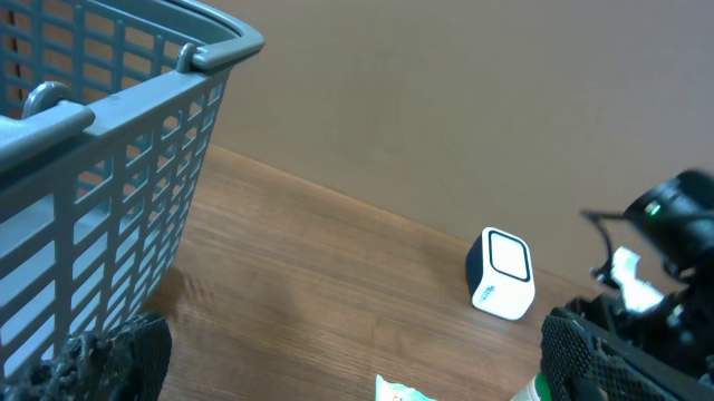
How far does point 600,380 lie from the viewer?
0.231 ft

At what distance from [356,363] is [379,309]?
0.317 feet

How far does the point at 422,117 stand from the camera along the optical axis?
620 mm

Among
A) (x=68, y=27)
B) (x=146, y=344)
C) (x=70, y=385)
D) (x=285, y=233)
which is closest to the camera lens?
(x=70, y=385)

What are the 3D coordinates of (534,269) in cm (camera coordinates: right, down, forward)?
(35.9, 13.8, 73.3)

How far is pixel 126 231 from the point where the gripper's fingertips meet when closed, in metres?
0.174

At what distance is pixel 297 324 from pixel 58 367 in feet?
1.212

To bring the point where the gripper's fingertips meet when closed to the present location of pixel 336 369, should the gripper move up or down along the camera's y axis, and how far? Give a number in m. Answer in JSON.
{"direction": "down", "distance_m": 0.146}

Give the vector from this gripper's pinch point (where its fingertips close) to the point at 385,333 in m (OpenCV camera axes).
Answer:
(0.035, 0.132, 0.358)

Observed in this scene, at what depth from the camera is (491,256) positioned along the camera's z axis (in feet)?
1.848

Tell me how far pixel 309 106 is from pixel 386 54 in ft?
0.518

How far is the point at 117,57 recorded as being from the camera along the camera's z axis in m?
0.325

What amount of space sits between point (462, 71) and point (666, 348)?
44.5 cm

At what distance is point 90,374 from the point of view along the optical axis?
0.217ft

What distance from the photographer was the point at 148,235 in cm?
25.3

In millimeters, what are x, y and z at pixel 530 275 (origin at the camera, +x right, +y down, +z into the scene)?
(270, 117, 564)

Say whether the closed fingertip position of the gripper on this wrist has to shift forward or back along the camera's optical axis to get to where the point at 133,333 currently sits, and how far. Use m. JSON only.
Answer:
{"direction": "back", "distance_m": 0.017}

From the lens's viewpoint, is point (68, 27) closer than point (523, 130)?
Yes

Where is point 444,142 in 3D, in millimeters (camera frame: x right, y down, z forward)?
(152, -104, 636)

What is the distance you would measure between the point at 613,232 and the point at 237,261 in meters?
0.674

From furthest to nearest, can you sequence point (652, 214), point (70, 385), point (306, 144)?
point (306, 144), point (652, 214), point (70, 385)

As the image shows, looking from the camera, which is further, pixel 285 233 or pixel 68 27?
pixel 285 233

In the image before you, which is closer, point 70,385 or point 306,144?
point 70,385

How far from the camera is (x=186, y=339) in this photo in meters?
0.354

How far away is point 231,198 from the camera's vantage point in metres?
0.566

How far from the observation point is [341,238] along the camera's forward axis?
58.4 cm

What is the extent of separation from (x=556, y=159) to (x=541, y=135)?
5.5 centimetres
